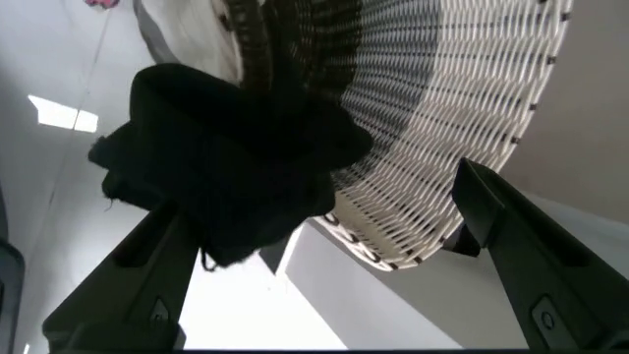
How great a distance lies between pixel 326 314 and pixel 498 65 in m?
0.45

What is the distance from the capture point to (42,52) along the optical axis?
45.9 centimetres

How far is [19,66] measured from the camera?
451 mm

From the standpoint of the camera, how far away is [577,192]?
0.79 metres

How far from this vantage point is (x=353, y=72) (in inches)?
20.58

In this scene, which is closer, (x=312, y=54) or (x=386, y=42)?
(x=386, y=42)

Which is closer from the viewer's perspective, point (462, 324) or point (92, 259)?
point (462, 324)

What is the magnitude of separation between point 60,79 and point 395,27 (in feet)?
1.66

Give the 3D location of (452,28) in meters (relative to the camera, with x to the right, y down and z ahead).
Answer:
(0.168, -0.179, 0.381)

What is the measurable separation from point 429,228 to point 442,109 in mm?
152

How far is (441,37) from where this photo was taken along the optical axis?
396mm

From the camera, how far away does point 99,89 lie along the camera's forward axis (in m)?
0.51

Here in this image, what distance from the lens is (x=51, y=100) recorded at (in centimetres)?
48.0

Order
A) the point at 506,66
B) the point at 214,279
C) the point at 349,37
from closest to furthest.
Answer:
the point at 506,66 < the point at 349,37 < the point at 214,279

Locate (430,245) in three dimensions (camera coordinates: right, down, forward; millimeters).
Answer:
(123, 72, 332)

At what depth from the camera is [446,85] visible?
1.296 feet

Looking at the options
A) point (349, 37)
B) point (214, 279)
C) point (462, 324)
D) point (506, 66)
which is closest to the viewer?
point (506, 66)

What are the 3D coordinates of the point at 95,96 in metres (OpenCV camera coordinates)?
(-0.348, -0.128, 0.506)

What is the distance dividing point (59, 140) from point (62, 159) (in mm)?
32

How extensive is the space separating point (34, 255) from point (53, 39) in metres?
0.36

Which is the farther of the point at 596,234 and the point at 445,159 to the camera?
the point at 596,234

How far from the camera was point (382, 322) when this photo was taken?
1.509 feet

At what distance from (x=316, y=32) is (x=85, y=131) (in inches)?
16.23
